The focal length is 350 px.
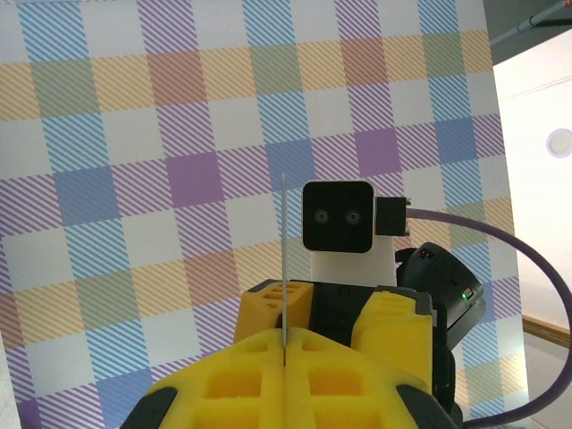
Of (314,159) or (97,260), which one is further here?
(314,159)

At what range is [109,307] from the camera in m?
0.586

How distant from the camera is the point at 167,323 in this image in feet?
1.996

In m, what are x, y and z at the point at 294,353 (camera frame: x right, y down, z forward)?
(0.003, 0.030, 0.076)

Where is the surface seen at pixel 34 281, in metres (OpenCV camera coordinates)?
(-0.396, 0.105, 0.558)

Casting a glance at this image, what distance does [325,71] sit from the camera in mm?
665

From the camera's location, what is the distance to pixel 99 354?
58.3 centimetres

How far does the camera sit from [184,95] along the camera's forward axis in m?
0.608

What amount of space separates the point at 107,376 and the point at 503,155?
88.7cm

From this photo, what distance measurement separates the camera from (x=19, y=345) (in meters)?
0.554

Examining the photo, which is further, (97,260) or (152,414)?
(97,260)

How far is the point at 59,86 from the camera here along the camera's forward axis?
563mm

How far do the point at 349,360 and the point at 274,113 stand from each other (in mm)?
615

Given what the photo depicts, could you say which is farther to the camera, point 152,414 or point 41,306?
point 41,306

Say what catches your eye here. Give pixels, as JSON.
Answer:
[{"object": "card", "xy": [284, 259]}]

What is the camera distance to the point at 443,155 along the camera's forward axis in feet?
2.372

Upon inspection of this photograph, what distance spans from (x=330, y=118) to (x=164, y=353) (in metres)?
0.522

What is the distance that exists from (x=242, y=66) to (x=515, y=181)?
195.5 centimetres
